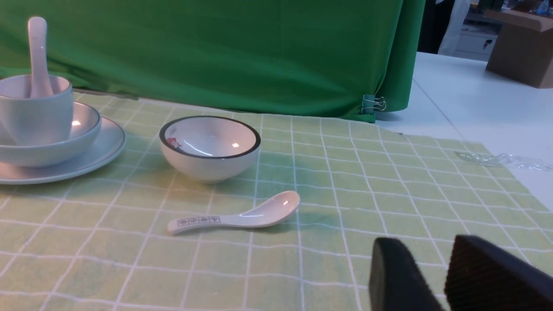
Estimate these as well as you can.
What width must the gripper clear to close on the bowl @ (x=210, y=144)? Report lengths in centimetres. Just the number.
9.7
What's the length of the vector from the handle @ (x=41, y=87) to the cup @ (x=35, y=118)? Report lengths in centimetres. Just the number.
3.3
